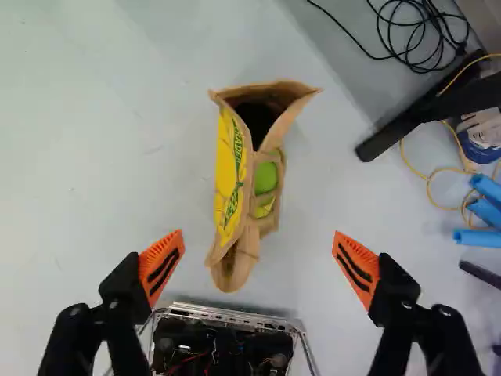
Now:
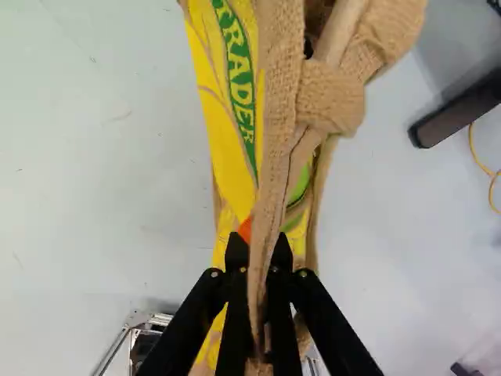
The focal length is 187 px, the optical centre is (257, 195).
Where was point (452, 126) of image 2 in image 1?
[383, 145]
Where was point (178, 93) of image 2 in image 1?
[195, 133]
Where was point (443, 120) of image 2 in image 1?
[376, 142]
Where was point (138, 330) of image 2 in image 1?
[160, 314]
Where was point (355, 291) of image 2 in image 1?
[334, 277]
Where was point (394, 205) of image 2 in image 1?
[353, 204]
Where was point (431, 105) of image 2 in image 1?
[368, 132]
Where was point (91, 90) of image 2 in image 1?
[134, 133]
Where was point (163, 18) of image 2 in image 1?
[185, 87]
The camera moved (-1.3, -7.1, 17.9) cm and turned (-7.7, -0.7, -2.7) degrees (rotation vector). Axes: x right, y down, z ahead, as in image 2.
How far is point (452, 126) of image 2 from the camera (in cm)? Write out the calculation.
Same point in image 1: (383, 145)
Lens distortion: too large to triangulate
Depth by eye ≈ 43.6 cm
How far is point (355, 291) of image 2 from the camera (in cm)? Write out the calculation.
Same point in image 1: (334, 277)
Lens distortion: small
Without the rotation = (334, 277) rotated by (7.7, 0.7, 2.7) degrees = (330, 252)
Shift in y = 252 - 291 = -39 px
Pixels from centre = 252 - 195 = 57 px
Depth = (focal length × move down - pixels from centre × move ahead) / shift = (187 × (-7.1) - 57 × 17.9) / (-39) = (-1327.7 - 1020.3) / (-39) = -2348 / (-39) = 60.2 cm
